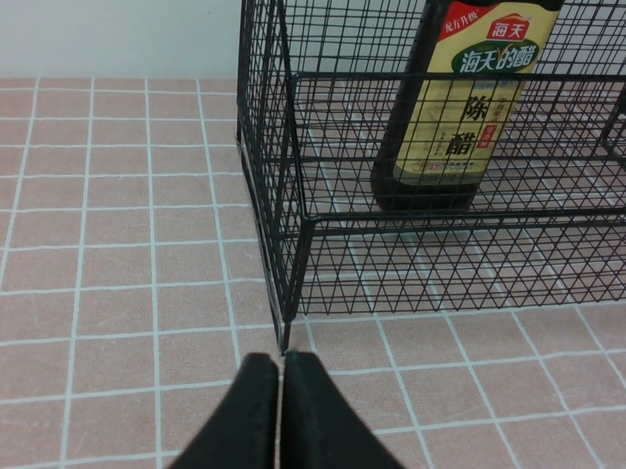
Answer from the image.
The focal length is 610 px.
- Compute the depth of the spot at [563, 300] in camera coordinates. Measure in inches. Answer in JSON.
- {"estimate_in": 17.3}
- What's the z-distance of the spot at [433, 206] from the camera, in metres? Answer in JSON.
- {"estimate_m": 0.420}
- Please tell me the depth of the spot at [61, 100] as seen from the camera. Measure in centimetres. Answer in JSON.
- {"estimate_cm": 53.4}
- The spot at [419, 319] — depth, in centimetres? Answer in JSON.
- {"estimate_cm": 40.9}
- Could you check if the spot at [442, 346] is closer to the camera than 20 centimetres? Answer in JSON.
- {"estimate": false}
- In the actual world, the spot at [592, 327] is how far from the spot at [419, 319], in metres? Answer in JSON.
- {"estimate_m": 0.119}
